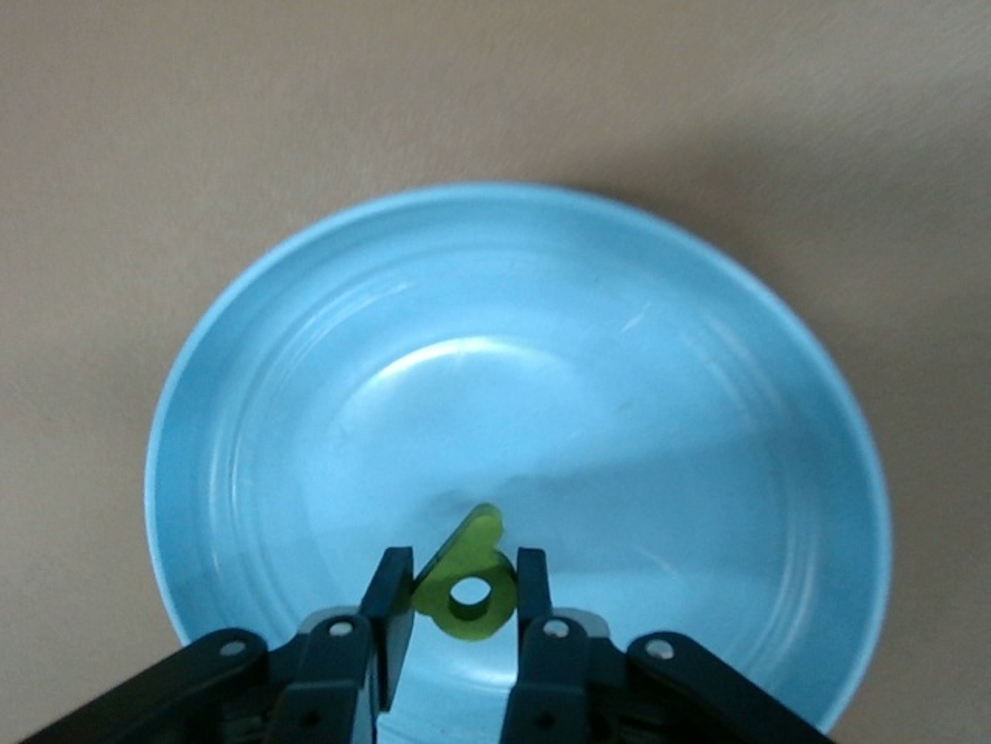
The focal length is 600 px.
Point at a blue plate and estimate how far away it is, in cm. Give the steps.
Position in the image: (542, 352)
Endpoints: (167, 386), (883, 484)
Size in pixels = √((883 - 167)² + (484 - 386)²) = 723 px
True size ≈ 18.2 cm
Depth = focal length · true size / size in pixels = 600 · 18.2 / 723 = 15.1 cm
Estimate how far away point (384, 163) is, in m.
0.164
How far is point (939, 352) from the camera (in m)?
0.155
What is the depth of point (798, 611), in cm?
16.5
